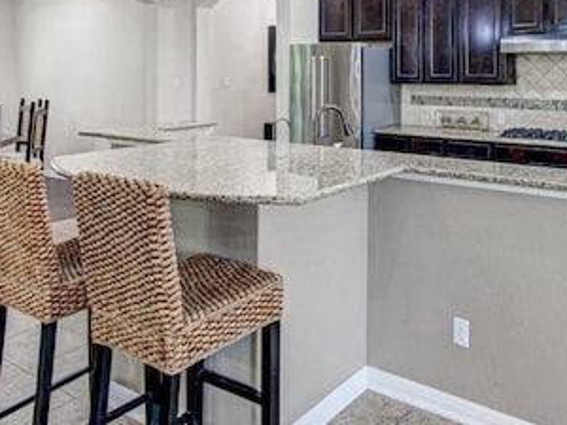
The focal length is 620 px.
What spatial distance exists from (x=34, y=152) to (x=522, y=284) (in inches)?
234

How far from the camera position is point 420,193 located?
2543 millimetres

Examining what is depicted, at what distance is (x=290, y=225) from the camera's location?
2.32 meters

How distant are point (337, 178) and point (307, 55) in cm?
381

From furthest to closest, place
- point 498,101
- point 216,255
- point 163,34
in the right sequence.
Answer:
point 163,34
point 498,101
point 216,255

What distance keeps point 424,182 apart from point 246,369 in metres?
1.01

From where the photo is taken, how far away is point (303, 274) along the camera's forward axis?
2.40m

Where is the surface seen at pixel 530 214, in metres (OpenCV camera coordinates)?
(0.92, 0.01, 2.26)

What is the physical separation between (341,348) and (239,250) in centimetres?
71

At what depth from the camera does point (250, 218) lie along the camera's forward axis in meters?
2.23

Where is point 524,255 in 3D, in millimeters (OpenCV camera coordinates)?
(904, 160, 2291)

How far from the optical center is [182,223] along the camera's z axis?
2.50 meters

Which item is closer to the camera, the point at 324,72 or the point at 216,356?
the point at 216,356

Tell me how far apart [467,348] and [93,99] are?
7.82 meters

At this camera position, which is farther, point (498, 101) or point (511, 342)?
point (498, 101)

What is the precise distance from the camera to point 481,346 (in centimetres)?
247

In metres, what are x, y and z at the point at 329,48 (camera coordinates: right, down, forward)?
(0.43, -1.51, 5.54)

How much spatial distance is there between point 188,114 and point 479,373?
5.18m

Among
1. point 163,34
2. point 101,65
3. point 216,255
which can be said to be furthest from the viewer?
point 101,65

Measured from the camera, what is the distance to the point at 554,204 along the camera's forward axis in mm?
2194

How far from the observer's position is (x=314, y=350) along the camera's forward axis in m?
2.52

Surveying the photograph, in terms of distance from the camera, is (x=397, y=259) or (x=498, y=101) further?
(x=498, y=101)

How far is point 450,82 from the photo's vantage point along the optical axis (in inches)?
212
